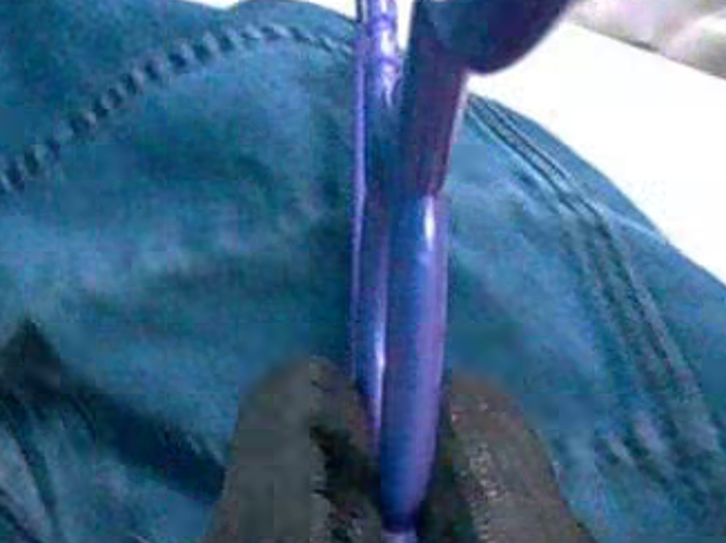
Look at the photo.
1. How much is the distance from the point at 399,541 to the point at 295,463, in cm? No need to be exact.
The distance separating the point at 399,541 and the point at 295,463 is roughly 1 cm.
2. In terms of distance to the camera, which is greater: the point at 34,36 or the point at 230,530?
Of the pair the point at 34,36 and the point at 230,530, the one farther out is the point at 34,36.
3. closer one? the point at 239,16 / the point at 419,446
Of the point at 239,16 and the point at 419,446, nearest the camera position is the point at 419,446.
